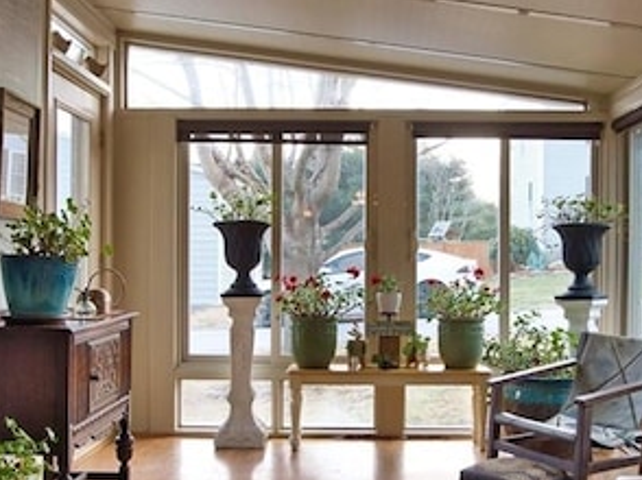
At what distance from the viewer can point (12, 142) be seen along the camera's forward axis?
375 cm

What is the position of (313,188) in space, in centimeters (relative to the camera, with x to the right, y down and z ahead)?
(-4, -34, 550)

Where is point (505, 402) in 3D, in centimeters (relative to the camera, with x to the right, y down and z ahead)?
(109, 96, 475)

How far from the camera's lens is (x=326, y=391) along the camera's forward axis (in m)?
5.51

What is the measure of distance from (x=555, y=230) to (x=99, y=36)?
10.0ft

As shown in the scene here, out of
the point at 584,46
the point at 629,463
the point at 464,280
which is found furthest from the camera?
the point at 464,280

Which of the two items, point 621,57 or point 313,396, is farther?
point 313,396

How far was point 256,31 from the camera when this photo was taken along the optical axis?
5133 millimetres

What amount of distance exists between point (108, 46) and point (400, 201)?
83.0 inches

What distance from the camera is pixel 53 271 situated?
3.34m

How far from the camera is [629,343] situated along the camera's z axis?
4.12 meters

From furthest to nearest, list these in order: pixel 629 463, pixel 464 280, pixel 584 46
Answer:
pixel 464 280 > pixel 584 46 > pixel 629 463

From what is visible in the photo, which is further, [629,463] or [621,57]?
[621,57]

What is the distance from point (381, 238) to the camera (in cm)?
542

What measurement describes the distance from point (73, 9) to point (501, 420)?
317 centimetres

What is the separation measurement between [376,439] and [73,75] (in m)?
2.87

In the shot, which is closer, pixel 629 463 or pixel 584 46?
pixel 629 463

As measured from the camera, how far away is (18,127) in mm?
3814

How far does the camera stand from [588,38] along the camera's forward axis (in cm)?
420

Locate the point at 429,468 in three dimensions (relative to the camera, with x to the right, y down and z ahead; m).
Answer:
(0.61, 1.29, 4.57)

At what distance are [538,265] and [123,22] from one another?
3126mm

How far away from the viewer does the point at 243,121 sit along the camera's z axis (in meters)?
5.43

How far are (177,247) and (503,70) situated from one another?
94.7 inches
